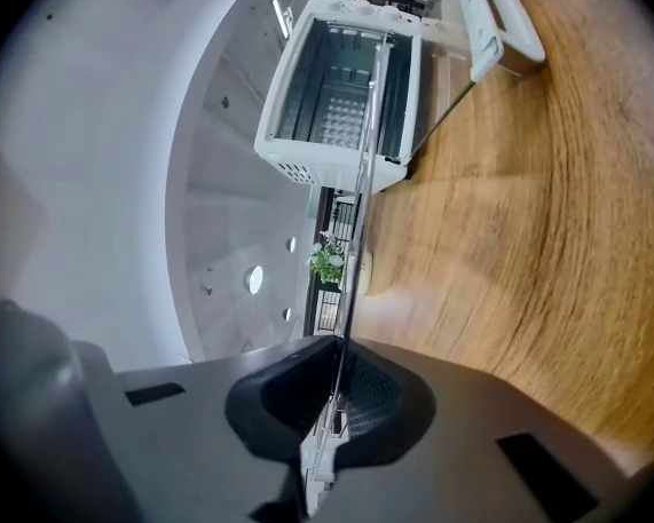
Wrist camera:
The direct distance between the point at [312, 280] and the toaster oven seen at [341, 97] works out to 0.989 metres.
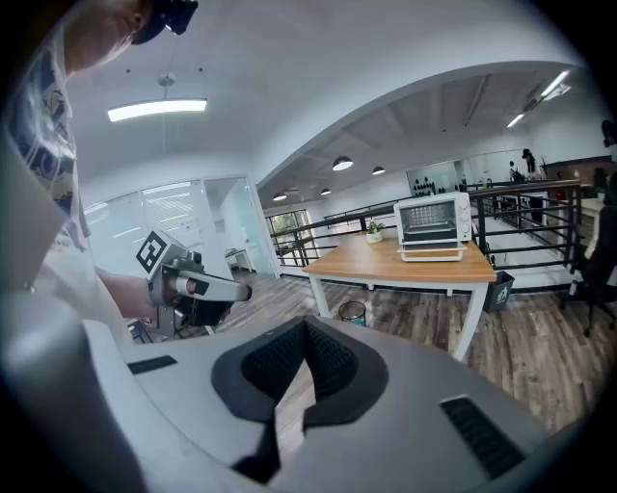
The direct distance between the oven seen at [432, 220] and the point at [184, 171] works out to 3.602 metres.
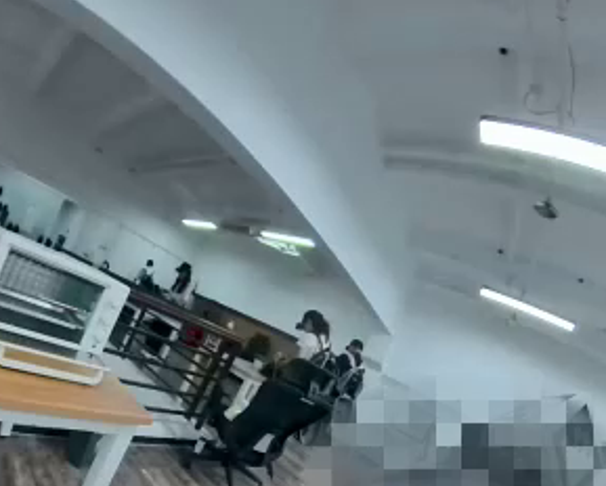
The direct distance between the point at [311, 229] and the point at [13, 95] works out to 5.178 metres.
